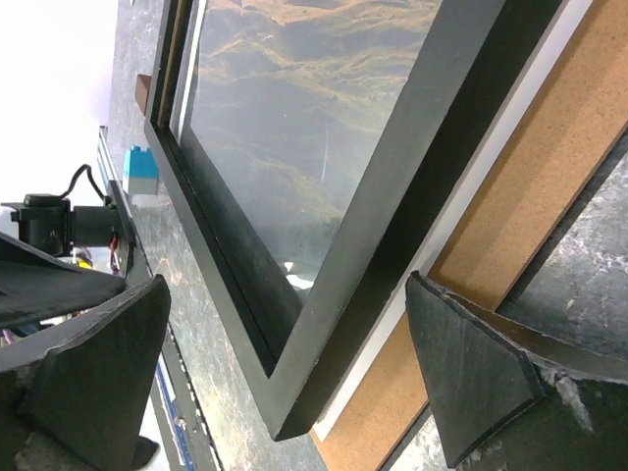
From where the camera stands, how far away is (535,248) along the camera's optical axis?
0.124 metres

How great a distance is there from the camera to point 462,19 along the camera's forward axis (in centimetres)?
11.6

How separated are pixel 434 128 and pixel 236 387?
0.238 m

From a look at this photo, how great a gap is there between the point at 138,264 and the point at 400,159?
49.0 centimetres

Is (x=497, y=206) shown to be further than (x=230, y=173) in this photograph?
No

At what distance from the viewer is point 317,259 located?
205 mm

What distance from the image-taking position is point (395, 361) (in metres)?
0.167

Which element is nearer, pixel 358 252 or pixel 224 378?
pixel 358 252

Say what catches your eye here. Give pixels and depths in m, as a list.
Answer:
- brown board [555,137]: 0.119 m
- blue block [139,162]: 0.457 m

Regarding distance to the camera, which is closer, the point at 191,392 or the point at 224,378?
the point at 224,378

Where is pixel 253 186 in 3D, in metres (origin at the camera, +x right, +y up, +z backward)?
(-0.038, 0.030, -0.261)

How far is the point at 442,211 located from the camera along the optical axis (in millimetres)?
143

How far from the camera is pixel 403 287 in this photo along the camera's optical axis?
16.1 cm

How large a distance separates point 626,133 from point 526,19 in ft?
0.126

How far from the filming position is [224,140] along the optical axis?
30.0 centimetres

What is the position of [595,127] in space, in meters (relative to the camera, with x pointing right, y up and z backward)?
(0.071, 0.028, -0.111)

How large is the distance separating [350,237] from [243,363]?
0.109 m

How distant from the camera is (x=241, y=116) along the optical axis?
275 mm
